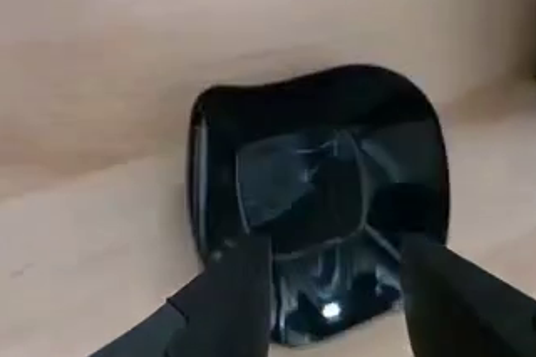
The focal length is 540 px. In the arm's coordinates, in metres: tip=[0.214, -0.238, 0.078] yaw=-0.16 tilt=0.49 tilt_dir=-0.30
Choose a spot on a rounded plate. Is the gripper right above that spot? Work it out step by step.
Rounded plate: at (317, 188)
Where the gripper would land: (258, 182)
Offset right in the image ≈ 0.017 m
Offset up in the image ≈ -0.004 m
Image right, in the arm's axes = (cos(yaw), sin(yaw)) = (cos(-0.16), sin(-0.16)) = (0.987, -0.159)
Image up, in the arm's axes = (-sin(yaw), cos(yaw)) = (0.159, 0.987)
Move = offset right × image right + offset up × image up = 0.017 × (0.987, -0.159) + (-0.004) × (0.159, 0.987) = (0.016, -0.007) m
Goal = tip + move = (0.214, -0.238) + (0.016, -0.007) = (0.230, -0.245) m
Distance to move = √(0.016² + (-0.007)²) = 0.017 m
Lined up (within 0.02 m)? 0.017 < 0.02, so yes
